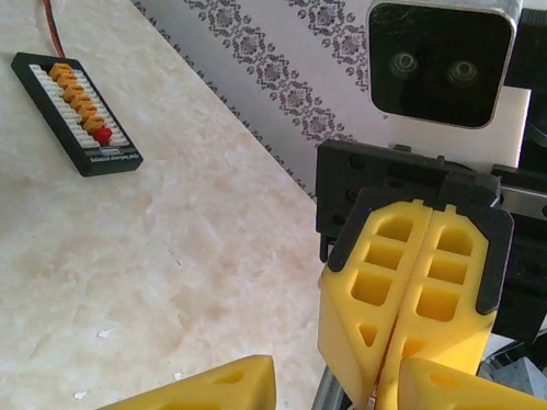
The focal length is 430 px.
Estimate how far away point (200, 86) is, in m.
0.69
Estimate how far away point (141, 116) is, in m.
0.54
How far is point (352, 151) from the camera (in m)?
0.17
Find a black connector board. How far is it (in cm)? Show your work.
Position in the image: (59, 86)
Edges: (38, 55), (116, 172)
Apparent size = sqrt((116 - 38)^2 + (172 - 55)^2) = 141 px
True size: about 14.5 cm
Depth = focal length * true size / apparent size = 430 * 14.5 / 141 = 44.2 cm
